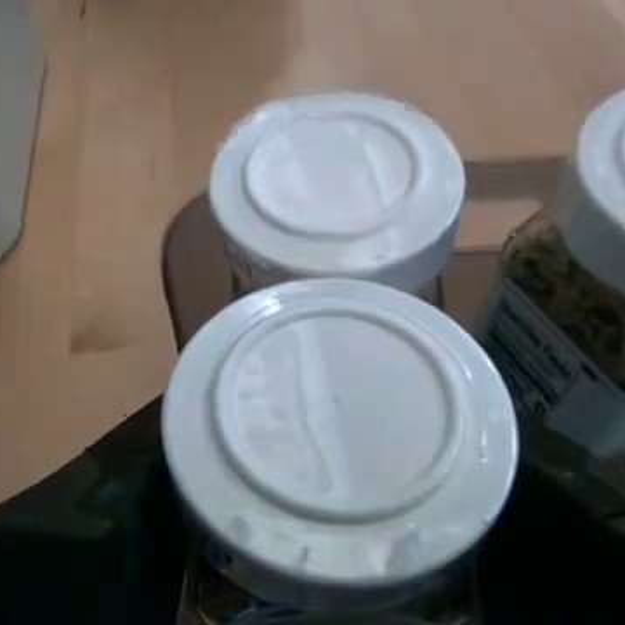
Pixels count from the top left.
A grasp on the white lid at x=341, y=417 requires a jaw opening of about 1.7in.
